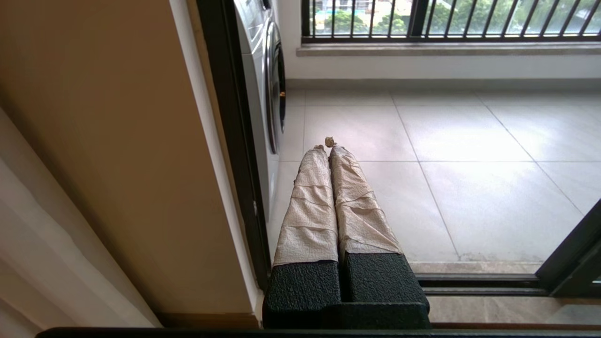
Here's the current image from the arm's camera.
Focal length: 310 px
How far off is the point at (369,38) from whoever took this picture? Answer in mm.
2105
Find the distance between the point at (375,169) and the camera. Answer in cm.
152.3
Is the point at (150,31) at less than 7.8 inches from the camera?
No
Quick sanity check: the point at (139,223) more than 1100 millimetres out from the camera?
No
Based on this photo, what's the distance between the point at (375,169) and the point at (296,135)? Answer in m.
0.503
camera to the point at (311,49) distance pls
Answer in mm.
2064
